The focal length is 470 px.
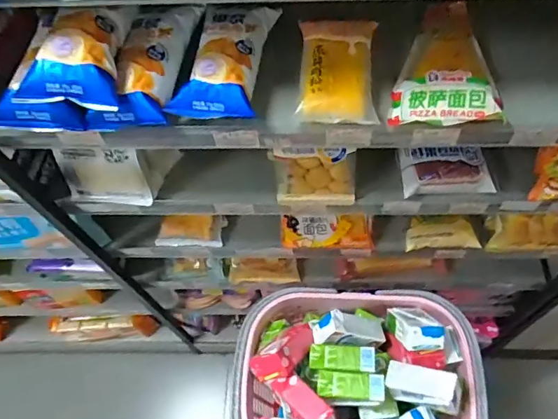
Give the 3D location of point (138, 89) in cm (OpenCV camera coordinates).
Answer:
(-16.2, -14.0, 56.3)

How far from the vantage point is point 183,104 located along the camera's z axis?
0.573 m

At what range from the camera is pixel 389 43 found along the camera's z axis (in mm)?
633

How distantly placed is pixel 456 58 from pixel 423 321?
0.426 metres

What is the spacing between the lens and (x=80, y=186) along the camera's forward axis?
751 millimetres

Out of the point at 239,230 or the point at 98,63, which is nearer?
the point at 98,63

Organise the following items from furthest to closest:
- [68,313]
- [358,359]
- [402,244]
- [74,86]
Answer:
[68,313], [402,244], [358,359], [74,86]

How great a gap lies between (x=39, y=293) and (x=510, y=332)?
1234 millimetres

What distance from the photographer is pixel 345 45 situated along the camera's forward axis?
582mm

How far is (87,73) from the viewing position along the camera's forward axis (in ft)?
1.757

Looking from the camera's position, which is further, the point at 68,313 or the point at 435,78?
the point at 68,313

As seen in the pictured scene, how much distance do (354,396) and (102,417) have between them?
1.204 m

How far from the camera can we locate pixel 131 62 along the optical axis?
585 millimetres

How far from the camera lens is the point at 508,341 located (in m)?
1.278

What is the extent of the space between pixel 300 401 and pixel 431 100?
18.98 inches

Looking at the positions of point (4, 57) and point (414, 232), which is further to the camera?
point (414, 232)

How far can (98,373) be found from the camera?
1.606m

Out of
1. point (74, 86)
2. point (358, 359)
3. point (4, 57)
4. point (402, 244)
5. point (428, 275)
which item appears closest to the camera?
point (74, 86)

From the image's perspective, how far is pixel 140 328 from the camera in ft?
4.621

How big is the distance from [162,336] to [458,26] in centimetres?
123.1

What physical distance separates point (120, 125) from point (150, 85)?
6.4 cm

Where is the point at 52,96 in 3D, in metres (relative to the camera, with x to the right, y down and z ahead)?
(-0.251, -0.126, 0.543)

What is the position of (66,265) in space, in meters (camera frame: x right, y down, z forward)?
(-0.431, 0.115, 0.989)
